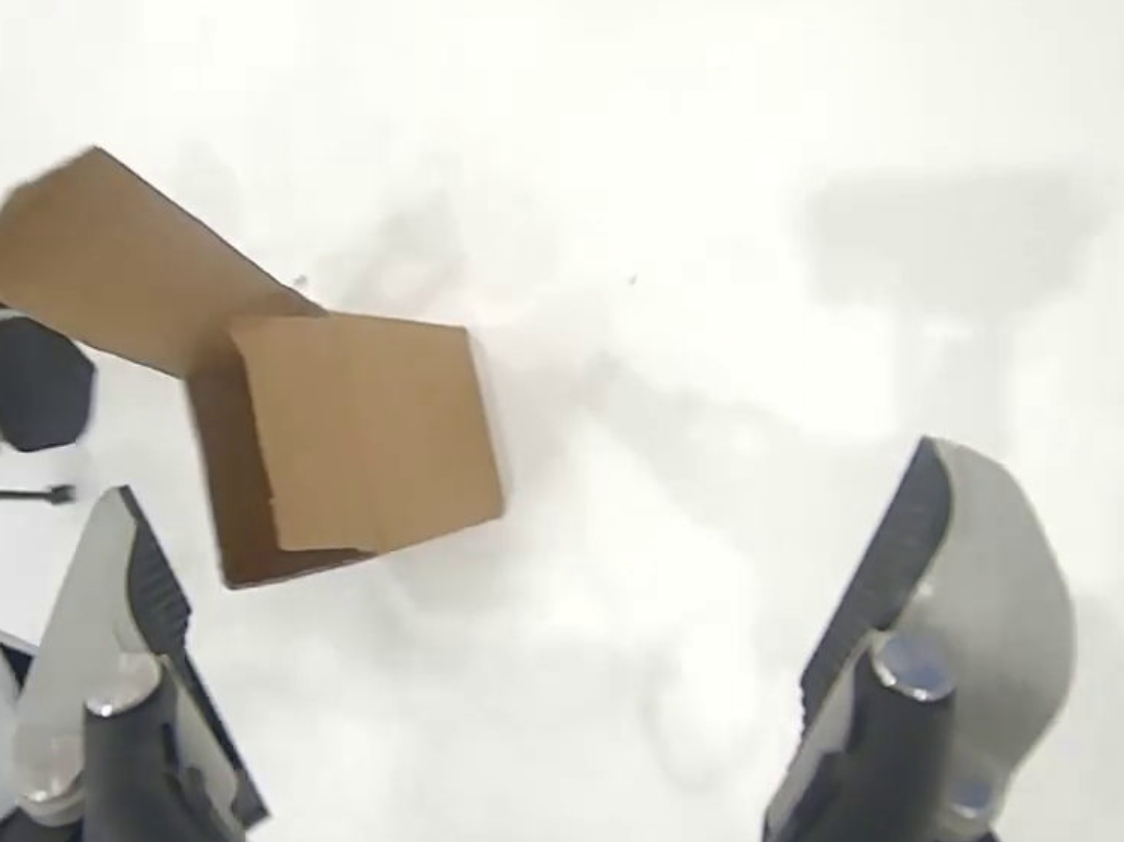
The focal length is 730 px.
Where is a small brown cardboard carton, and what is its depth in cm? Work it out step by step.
Location: (346, 436)
Edges: (35, 180), (435, 537)
Apparent span = √((435 − 35)² + (537 − 180)²) = 536 px
Actual span ≈ 15.5 cm
Depth = focal length × actual span / apparent span = 730 × 15.5 / 536 = 21.1 cm
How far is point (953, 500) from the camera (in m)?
0.09
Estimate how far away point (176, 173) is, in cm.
38.2
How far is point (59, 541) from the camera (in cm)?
170.7
